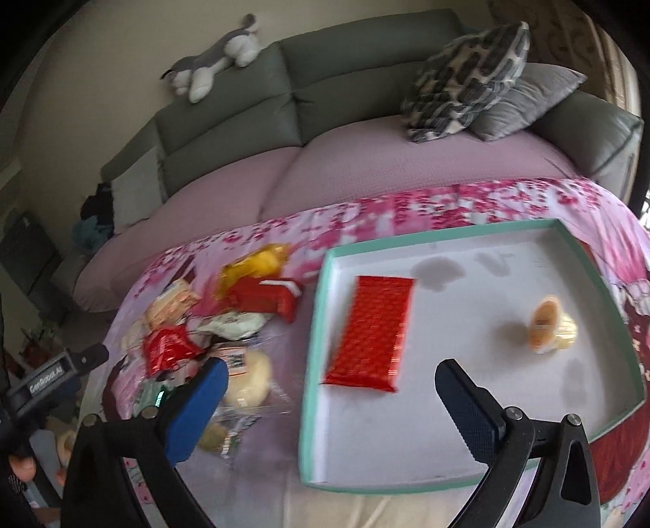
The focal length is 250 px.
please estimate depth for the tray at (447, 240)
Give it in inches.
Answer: approx. 9.7in
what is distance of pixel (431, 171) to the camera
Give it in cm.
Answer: approx. 38.2cm
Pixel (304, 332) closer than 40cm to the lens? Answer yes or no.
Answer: yes
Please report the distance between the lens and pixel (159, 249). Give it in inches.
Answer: approx. 23.9in
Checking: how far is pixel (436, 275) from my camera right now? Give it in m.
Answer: approx. 0.241m
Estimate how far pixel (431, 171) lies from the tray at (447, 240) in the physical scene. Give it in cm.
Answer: approx. 21.0cm
